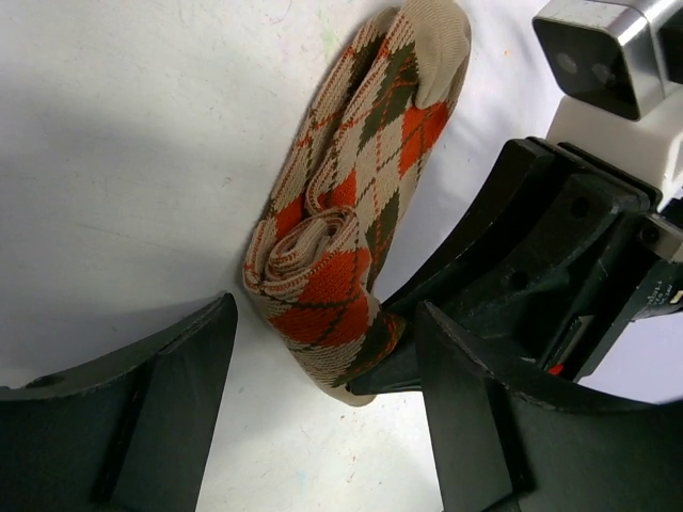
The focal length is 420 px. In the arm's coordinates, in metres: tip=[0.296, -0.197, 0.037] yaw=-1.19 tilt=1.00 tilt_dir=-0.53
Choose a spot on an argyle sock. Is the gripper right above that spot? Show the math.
Argyle sock: at (380, 111)
Where the gripper would land: (323, 308)
Offset right in the image ≈ 0.051 m
Offset up in the image ≈ 0.067 m
Image right, in the arm's axes = (cos(yaw), sin(yaw)) = (cos(-1.19), sin(-1.19)) = (0.372, -0.928)
Image up, in the arm's axes = (-sin(yaw), cos(yaw)) = (0.928, 0.372)
Move = offset right × image right + offset up × image up = 0.051 × (0.372, -0.928) + 0.067 × (0.928, 0.372) = (0.081, -0.022) m
Target = tip + move = (0.296, -0.197) + (0.081, -0.022) = (0.377, -0.219) m
Distance to move = √(0.081² + (-0.022)²) = 0.084 m
Lined up (within 0.02 m)? 0.084 ≥ 0.02, so no
